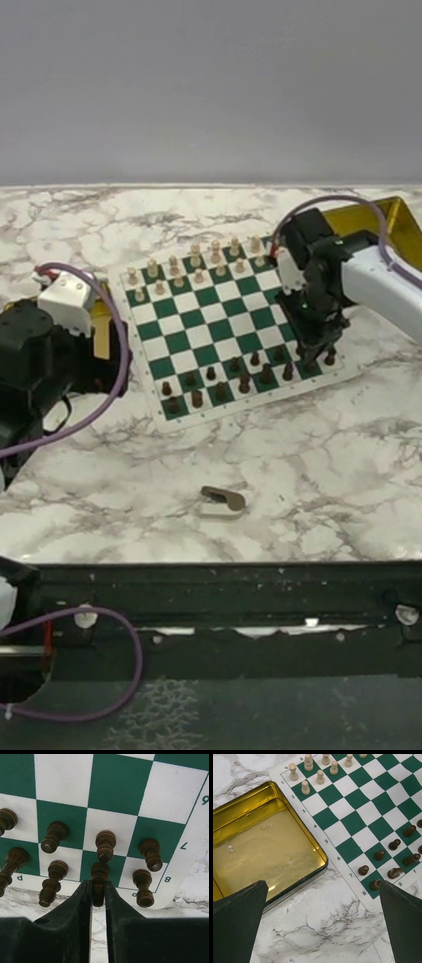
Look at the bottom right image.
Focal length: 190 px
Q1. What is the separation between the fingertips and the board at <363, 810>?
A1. Around 24.5 cm, I'd say.

